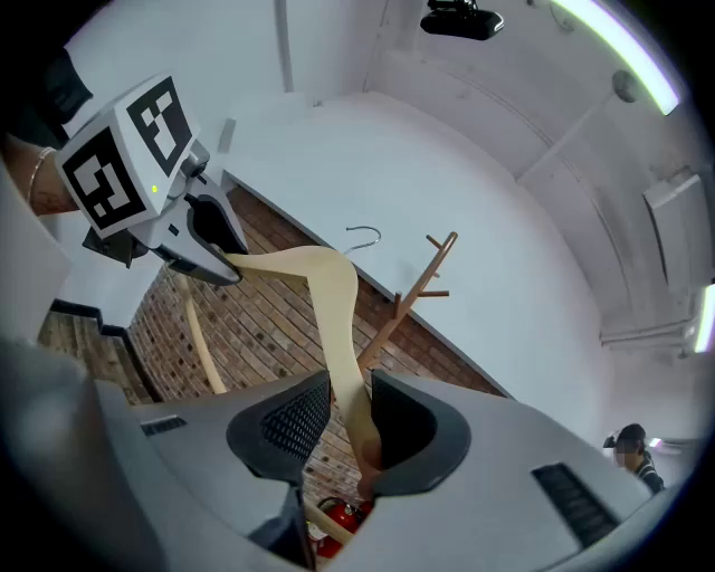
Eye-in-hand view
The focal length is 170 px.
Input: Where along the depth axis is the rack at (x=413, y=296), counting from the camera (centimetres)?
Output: 50.2
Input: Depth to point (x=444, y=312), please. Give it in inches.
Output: 27.4
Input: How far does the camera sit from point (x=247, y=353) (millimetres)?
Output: 688
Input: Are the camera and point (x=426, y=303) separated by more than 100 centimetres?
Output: No.
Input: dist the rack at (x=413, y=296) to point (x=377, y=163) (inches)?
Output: 33.9
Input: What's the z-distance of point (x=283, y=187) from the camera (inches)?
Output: 30.6
